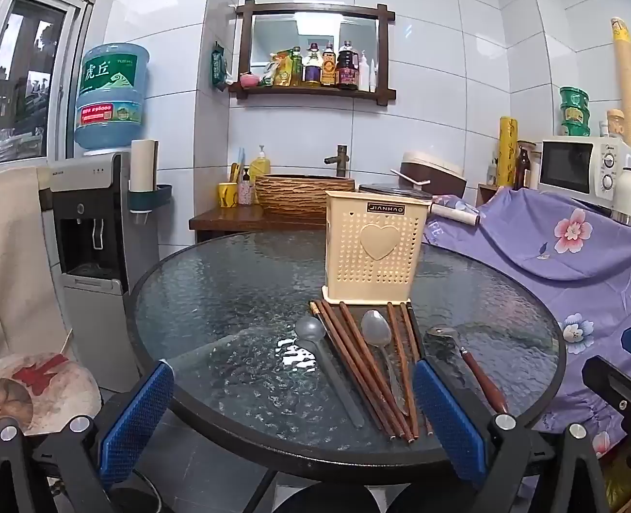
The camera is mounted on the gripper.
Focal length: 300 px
(1) Find the basket sink and give the pixel. Answer in JSON.
Solution: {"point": [304, 194]}
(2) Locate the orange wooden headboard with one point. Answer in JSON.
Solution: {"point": null}
(3) Give me the depth of the grey plastic spoon at (329,372). Measure in m. Answer in JSON.
Solution: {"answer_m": 0.283}
(4) Given the point at (405,305) and the point at (319,224), return the one closer to the camera. Answer in JSON.
Solution: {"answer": "point at (405,305)"}
(5) Where in the image do you see the cream perforated utensil holder, and how far from the camera (in m)? Answer in JSON.
Solution: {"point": [373, 245], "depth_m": 0.404}
